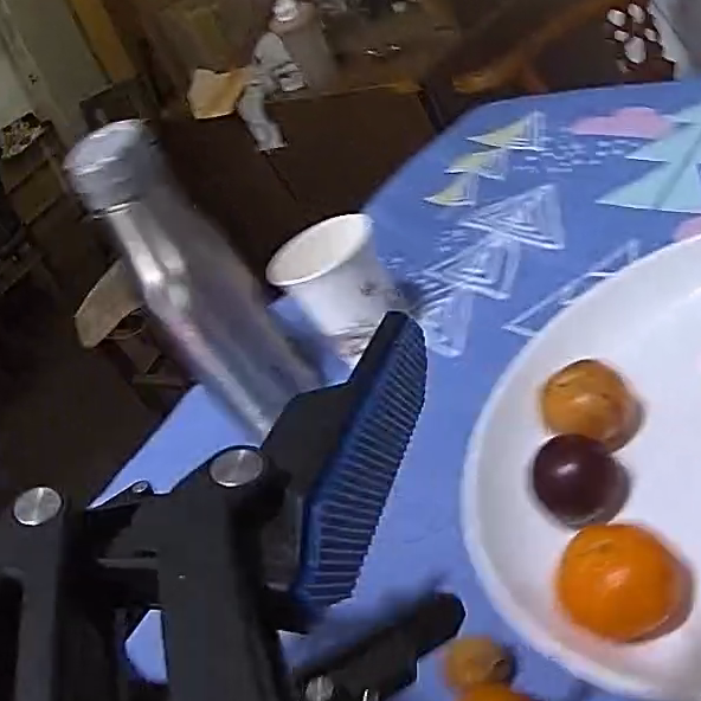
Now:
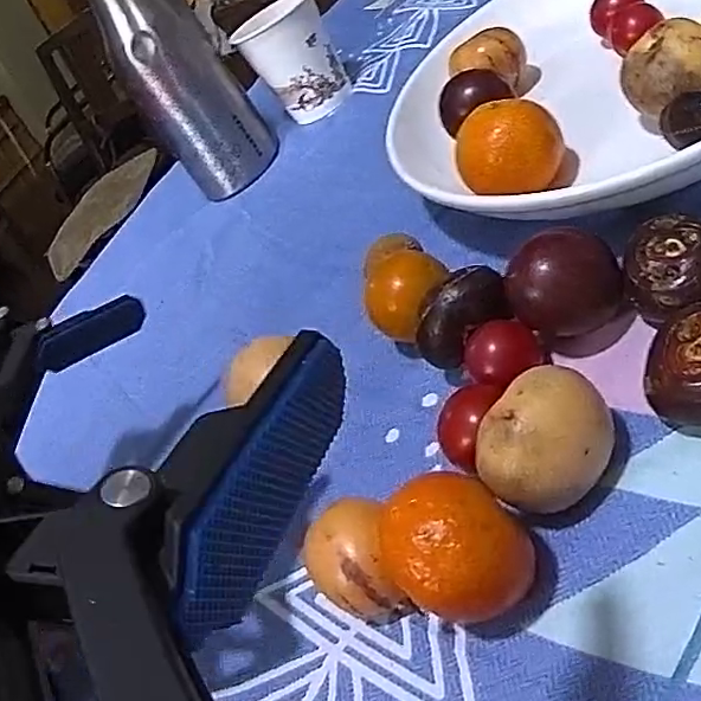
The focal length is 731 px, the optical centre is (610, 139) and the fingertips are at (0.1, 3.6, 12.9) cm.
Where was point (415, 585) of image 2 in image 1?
out of view
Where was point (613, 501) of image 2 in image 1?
out of view
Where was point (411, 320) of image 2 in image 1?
out of view
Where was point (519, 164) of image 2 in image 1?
[631, 610]
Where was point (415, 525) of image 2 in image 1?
out of view
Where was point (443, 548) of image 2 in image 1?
out of view
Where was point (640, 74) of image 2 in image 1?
out of view
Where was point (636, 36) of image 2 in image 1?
out of view
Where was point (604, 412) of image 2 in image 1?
out of view
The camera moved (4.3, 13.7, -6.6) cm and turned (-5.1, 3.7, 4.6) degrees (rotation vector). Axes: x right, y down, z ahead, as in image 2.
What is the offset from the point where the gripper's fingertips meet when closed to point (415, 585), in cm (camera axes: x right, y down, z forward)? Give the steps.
Match in image 1: out of view, so can't triangulate
Depth ≈ 16.2 cm
Right of the camera ≈ -5.2 cm
Down from the camera ≈ 11.8 cm
From the fingertips = (right, down, depth) − fingertips = (-5.2, 11.8, 16.2) − (0.1, 3.6, 12.9) = (-5.3, 8.2, 3.3) cm
If I closed now, would that point be between the fingertips? no
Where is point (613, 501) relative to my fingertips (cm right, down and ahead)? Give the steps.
Match in image 1: out of view, so can't triangulate
Depth ≈ 20.1 cm
Right of the camera ≈ 0.1 cm
Down from the camera ≈ 10.9 cm
From the fingertips = (right, down, depth) − fingertips = (0.1, 10.9, 20.1) − (0.1, 3.6, 12.9) = (0.0, 7.3, 7.2) cm
If I closed now, would that point be between the fingertips? no
